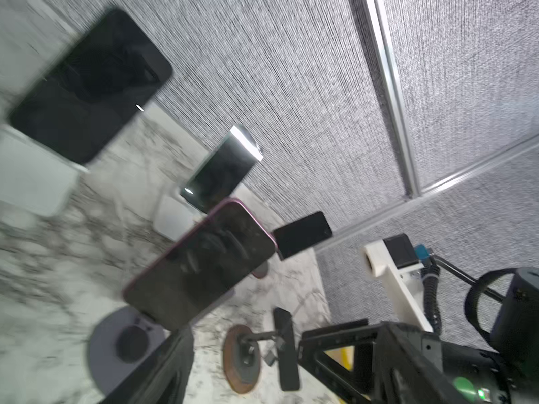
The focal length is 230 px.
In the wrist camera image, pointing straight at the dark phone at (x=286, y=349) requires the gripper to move down.
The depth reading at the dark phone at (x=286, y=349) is 45.8 cm.
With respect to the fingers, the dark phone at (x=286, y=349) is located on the right.
